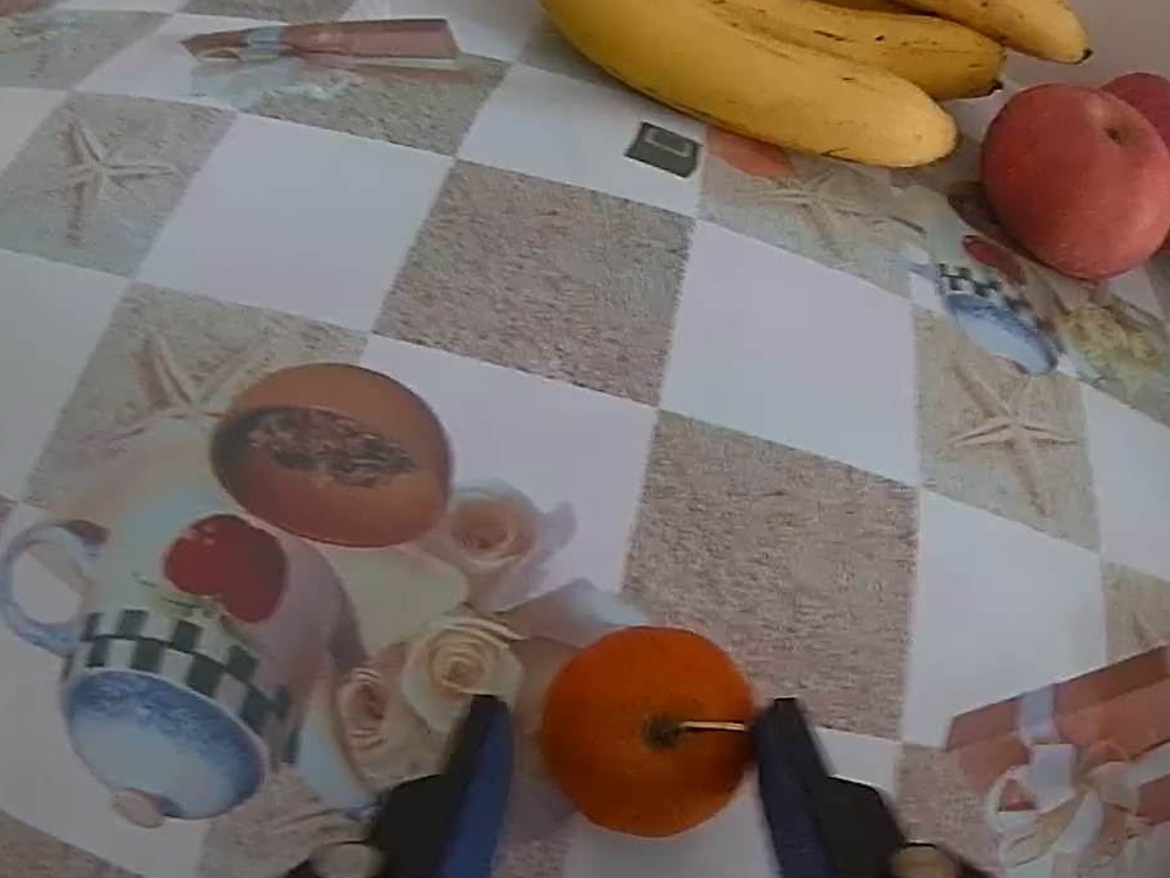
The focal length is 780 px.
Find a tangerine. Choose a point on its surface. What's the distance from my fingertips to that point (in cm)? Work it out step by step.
Where the fingertips would meet: at (624, 713), depth ≈ 13.1 cm
Tangerine: at (622, 748), depth ≈ 11.7 cm
Forward = object depth − fingertip depth = 11.7 − 13.1 = -1.4 cm
Right of the fingertips ≈ 0.0 cm
Down from the fingertips ≈ 0.2 cm
Straight-line distance = √(forward² + right² + down²) = √((-1.4)² + 0.0² + 0.2²) = 1.4 cm
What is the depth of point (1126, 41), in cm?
26.2
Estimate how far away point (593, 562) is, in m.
0.154
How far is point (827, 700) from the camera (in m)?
0.153
